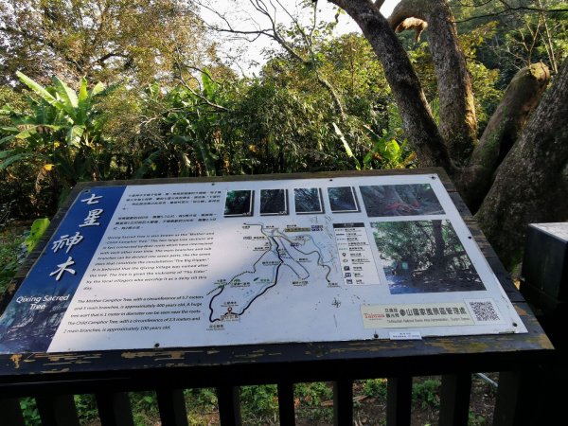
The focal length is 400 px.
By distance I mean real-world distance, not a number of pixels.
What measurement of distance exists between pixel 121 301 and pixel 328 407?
163cm

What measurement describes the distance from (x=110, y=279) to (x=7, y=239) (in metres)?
5.72

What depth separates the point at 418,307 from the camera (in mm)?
1066

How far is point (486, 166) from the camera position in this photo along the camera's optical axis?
3389 mm

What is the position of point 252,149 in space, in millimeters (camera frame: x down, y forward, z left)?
(-777, 4824, 385)

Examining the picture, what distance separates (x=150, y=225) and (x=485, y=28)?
24.1 feet

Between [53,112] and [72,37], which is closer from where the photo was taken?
[53,112]

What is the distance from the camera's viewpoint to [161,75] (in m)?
6.62

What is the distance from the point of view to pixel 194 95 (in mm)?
5523

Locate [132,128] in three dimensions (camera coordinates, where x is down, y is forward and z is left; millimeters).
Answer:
(-1030, 4824, 1847)

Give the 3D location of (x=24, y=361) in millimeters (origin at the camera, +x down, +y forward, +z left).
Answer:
(377, 1011, 662)

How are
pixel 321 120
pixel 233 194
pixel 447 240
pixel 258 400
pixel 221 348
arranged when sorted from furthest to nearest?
pixel 321 120, pixel 258 400, pixel 233 194, pixel 447 240, pixel 221 348

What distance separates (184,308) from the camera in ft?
3.59

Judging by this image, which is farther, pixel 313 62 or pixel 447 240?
pixel 313 62

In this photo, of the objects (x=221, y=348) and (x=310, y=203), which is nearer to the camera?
(x=221, y=348)

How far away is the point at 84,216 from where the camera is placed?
1419 mm

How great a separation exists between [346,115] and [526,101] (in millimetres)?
2165

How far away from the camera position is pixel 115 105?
523 cm

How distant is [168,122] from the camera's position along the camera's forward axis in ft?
17.5

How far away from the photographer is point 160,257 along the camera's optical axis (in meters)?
1.24

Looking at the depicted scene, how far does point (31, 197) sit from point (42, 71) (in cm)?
800

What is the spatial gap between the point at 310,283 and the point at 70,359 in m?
0.65

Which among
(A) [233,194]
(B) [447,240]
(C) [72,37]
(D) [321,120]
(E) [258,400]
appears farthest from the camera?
(C) [72,37]
